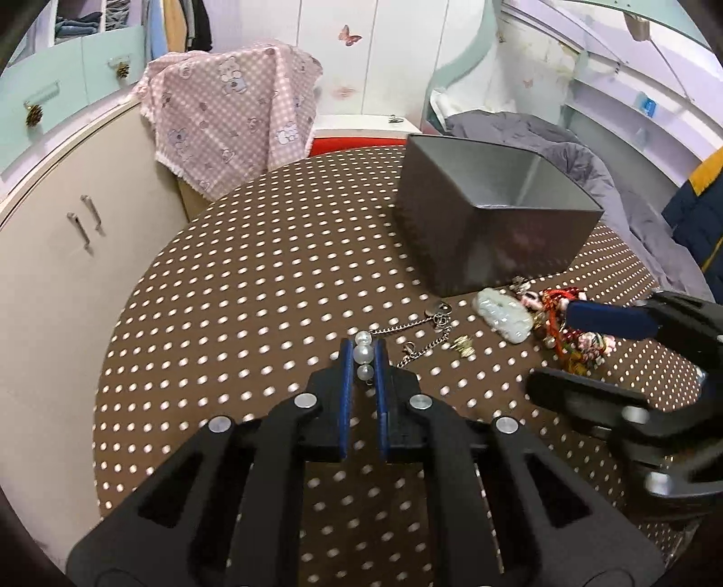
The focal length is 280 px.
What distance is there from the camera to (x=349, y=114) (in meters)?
1.424

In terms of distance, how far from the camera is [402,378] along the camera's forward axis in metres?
0.092

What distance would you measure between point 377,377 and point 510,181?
9.06 inches

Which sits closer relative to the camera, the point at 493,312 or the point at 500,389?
the point at 500,389

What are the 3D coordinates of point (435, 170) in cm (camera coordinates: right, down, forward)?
(4.0, -6.1, 14.5)

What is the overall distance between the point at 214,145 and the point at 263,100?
226 millimetres

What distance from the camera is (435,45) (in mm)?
1128

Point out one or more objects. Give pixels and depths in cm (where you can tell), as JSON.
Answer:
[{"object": "pale jade pendant", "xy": [504, 314], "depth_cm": 15.6}, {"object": "grey box", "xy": [488, 226], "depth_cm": 13.5}, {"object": "silver chain", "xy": [441, 320]}, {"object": "brown dotted table", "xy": [253, 280], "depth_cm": 16.4}, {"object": "pink checked cloth", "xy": [231, 113], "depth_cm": 69.5}]

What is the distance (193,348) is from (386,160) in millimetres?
265

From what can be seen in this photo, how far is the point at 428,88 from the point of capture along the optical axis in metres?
1.343

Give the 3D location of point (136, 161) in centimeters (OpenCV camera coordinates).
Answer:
(-68.4, -35.6, 57.8)

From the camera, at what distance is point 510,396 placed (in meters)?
0.126

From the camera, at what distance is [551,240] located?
0.157 metres

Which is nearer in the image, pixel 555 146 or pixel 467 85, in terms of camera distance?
pixel 555 146

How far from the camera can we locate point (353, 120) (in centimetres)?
133.1

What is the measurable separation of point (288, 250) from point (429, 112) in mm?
1607

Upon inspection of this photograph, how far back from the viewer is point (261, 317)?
0.484 ft

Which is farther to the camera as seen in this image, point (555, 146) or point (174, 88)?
point (555, 146)
